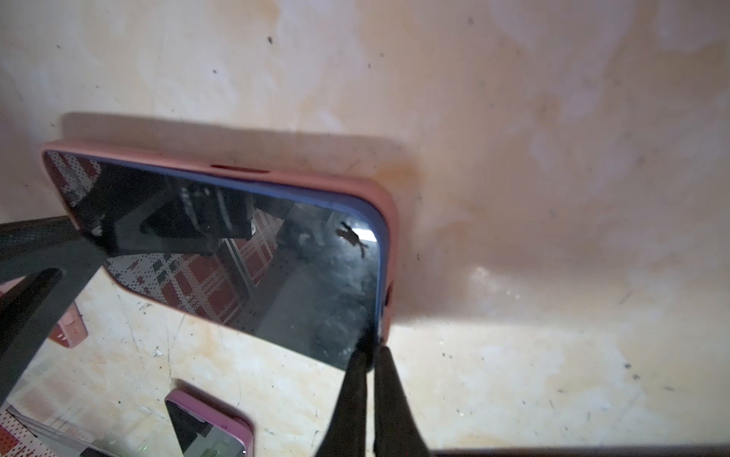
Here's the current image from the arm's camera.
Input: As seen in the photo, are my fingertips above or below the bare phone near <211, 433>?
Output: above
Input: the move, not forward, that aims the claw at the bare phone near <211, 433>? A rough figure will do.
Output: left: 114 millimetres / down: 125 millimetres
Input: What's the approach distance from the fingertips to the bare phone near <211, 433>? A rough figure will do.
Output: 41 millimetres
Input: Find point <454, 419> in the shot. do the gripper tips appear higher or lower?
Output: higher
